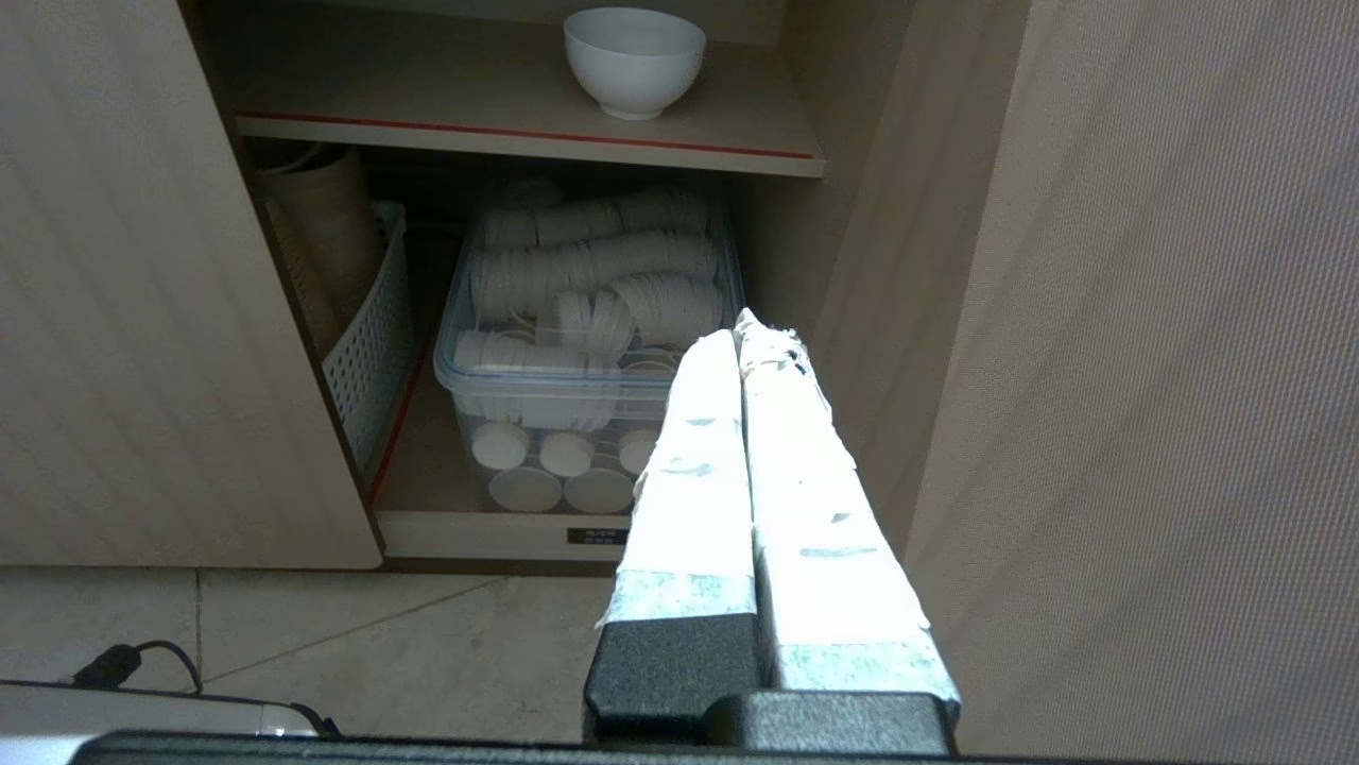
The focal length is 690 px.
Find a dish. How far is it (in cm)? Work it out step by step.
Location: (633, 60)
Edge pixels: (569, 63), (702, 63)
Size in pixels = 702 − 569 = 133 px
Physical size ≈ 10.4 cm
Distance = focal length × physical size ÷ size in pixels = 690 × 10.4 ÷ 133 = 54.0 cm
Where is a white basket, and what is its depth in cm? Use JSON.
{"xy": [371, 351], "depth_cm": 75.2}
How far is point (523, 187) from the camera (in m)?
0.857
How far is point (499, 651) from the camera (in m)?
0.745
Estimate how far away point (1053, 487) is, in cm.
29.0
